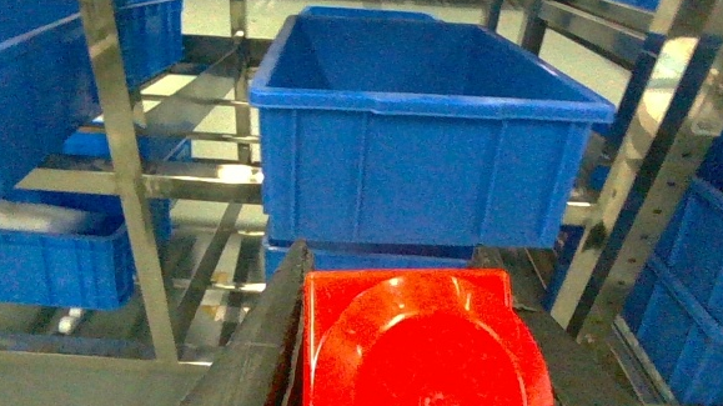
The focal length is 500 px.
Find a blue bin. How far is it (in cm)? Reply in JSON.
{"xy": [397, 121], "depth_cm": 46.8}
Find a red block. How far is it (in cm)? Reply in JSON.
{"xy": [416, 351], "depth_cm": 6.2}
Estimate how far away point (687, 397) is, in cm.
74.1
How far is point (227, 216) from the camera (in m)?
1.341
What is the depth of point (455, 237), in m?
0.534
